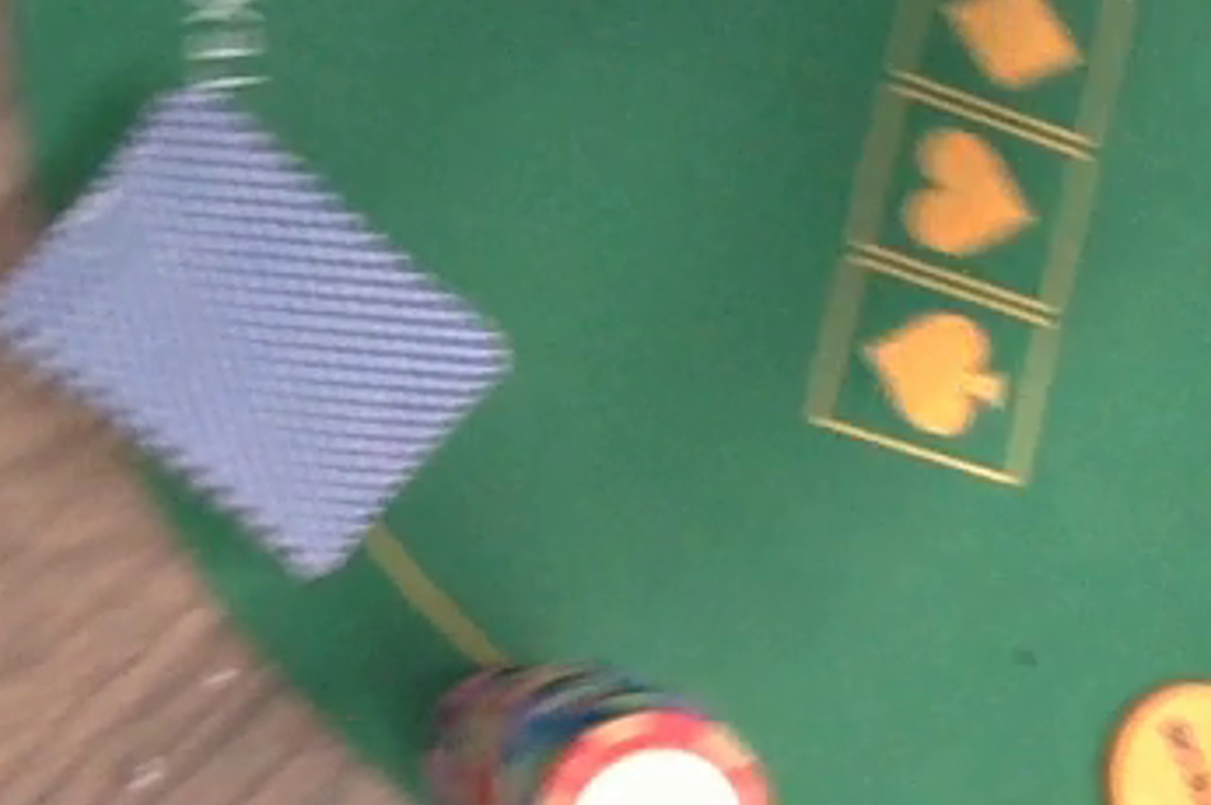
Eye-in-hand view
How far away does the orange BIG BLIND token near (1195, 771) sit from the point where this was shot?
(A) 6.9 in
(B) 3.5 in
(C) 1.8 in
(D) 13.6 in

(D) 13.6 in

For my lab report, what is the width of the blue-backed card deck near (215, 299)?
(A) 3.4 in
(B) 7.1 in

(A) 3.4 in

